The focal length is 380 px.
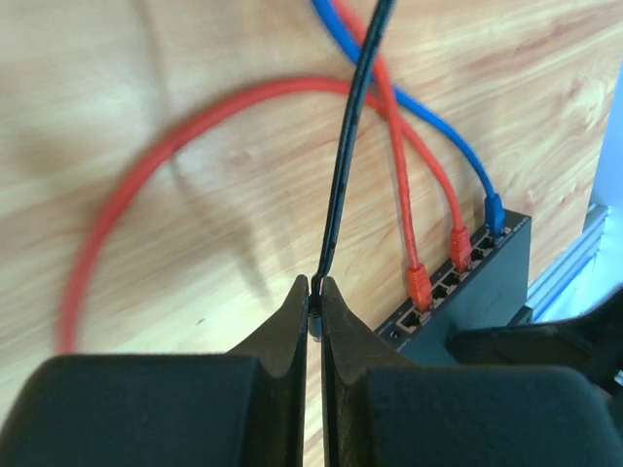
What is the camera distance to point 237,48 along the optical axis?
13.5 centimetres

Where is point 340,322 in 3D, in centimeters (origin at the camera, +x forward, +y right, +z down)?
(9.9, 0.6, 2.3)

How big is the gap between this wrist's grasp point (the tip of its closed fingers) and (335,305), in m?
0.04

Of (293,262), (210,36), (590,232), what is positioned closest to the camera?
(210,36)

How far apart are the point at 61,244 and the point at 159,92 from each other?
0.06 metres

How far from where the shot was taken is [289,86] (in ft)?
0.50

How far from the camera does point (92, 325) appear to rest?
0.449ft

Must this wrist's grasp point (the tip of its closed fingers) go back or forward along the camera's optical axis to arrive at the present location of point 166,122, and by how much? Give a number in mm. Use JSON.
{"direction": "back", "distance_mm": 20}

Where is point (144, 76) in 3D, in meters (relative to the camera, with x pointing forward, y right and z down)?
(0.121, -0.056, -0.051)

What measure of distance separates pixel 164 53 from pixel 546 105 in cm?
29.5

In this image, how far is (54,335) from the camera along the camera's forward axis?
13.0 cm

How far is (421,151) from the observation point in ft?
0.69

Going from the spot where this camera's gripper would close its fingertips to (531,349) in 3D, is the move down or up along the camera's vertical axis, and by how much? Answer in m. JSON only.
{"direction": "down", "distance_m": 0.045}

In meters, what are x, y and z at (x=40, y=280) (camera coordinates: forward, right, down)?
(0.122, -0.090, 0.014)

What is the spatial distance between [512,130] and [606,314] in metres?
0.15

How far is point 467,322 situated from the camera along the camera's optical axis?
28.1 centimetres

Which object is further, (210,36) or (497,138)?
(497,138)

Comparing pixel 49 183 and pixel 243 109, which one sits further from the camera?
pixel 243 109

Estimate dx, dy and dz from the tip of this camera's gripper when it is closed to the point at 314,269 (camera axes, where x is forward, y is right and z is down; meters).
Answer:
(0.050, -0.001, -0.003)

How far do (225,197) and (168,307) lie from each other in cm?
5.1

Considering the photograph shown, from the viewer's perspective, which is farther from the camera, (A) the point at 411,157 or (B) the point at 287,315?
(A) the point at 411,157

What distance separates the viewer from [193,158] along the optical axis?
0.14 metres

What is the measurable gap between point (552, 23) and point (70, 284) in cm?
32.8

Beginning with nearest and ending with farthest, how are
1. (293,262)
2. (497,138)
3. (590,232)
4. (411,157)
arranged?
1. (293,262)
2. (411,157)
3. (497,138)
4. (590,232)

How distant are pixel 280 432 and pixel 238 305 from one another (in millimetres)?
125

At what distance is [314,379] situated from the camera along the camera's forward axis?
0.10m

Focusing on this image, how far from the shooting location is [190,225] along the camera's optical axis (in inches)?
5.80
